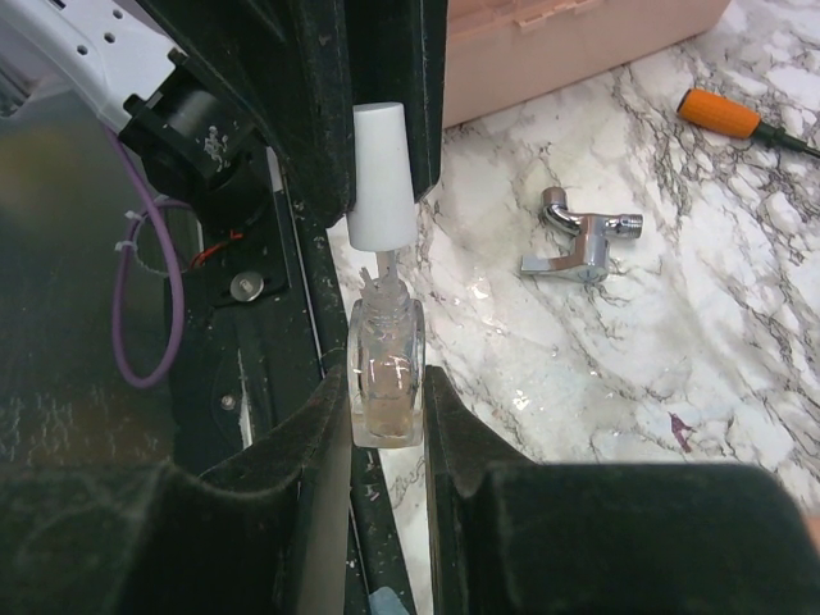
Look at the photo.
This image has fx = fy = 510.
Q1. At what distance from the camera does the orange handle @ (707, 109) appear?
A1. 0.431 m

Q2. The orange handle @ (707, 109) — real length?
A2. 0.064 m

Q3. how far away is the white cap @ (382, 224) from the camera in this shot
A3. 0.112 m

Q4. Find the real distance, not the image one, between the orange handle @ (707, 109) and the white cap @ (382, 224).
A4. 0.441 m

